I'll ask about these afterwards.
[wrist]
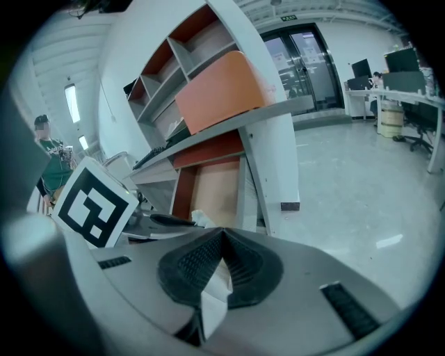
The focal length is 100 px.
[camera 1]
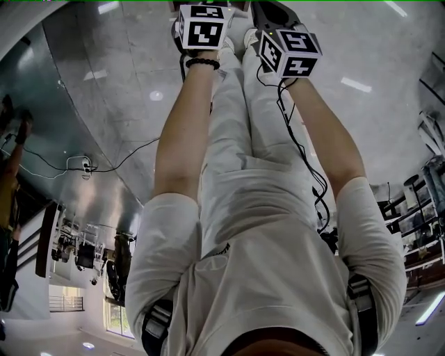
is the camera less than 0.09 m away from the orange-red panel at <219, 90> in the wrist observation No
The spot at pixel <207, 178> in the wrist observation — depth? Approx. 0.287 m
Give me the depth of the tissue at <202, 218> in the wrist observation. Approx. 0.168 m
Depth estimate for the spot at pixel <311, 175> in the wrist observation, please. Approx. 0.934 m
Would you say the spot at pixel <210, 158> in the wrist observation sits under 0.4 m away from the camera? Yes
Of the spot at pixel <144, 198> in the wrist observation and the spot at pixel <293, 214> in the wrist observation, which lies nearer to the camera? The spot at pixel <293, 214> in the wrist observation
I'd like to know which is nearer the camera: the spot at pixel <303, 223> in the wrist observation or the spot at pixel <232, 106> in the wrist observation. The spot at pixel <232, 106> in the wrist observation
